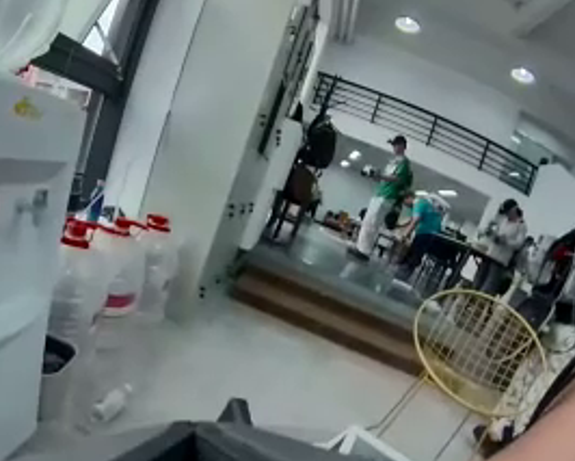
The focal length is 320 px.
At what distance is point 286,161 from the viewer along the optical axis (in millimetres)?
2520

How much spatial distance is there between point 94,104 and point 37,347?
53.48 inches

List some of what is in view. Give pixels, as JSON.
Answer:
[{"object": "yellow wire chair", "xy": [474, 347]}]

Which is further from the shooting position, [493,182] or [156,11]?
[493,182]

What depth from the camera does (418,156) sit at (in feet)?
23.326

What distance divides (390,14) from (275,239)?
233.86 inches

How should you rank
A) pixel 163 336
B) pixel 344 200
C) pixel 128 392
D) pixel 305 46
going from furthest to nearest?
pixel 344 200, pixel 305 46, pixel 163 336, pixel 128 392

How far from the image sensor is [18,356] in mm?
470

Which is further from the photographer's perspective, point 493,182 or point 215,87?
point 493,182

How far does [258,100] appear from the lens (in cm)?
144.5

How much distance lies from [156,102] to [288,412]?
1.534m

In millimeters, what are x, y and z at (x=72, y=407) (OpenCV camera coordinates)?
(-626, 540, 753)

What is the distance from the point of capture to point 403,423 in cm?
162.3

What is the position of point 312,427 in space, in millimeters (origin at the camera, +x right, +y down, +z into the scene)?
(136, 798, 1231)

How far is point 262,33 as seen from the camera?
1.409 meters

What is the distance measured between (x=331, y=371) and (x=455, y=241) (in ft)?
9.376

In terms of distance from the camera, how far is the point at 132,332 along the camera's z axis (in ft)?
4.257

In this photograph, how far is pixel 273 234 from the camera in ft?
11.118
